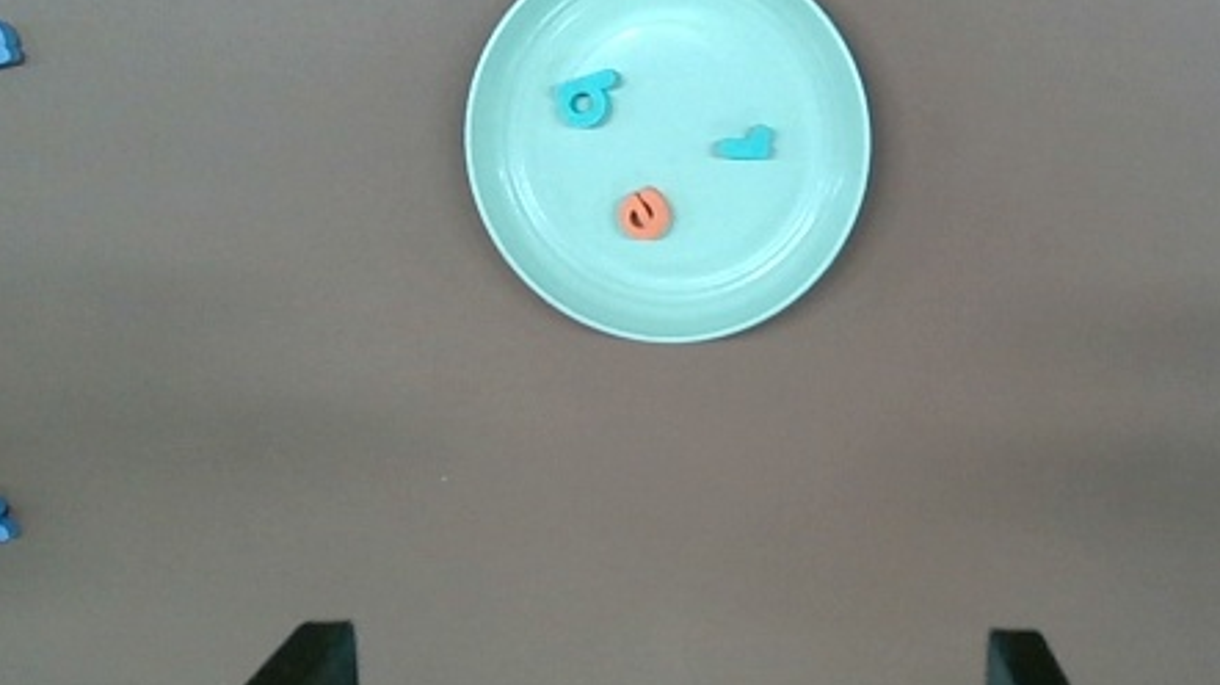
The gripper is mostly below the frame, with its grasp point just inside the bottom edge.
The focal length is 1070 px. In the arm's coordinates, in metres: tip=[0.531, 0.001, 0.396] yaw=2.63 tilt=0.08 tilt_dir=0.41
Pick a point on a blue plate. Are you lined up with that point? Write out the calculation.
Blue plate: pixel (719, 45)
Spot straight below the gripper: (759, 246)
Offset right in the image: about -0.019 m
Offset up in the image: about 0.101 m
Image right, in the arm's axes = (cos(yaw), sin(yaw)) = (cos(2.63), sin(2.63)) = (-0.872, 0.490)
Image up, in the arm's axes = (-sin(yaw), cos(yaw)) = (-0.490, -0.872)
Move = offset right * image right + offset up * image up = -0.019 * (-0.872, 0.490) + 0.101 * (-0.490, -0.872) = (-0.033, -0.097) m
Goal = tip + move = (0.531, 0.001) + (-0.033, -0.097) = (0.498, -0.096) m
Distance to move = sqrt((-0.033)^2 + (-0.097)^2) = 0.102 m
Lined up (within 0.02 m)? 0.102 >= 0.02, so no
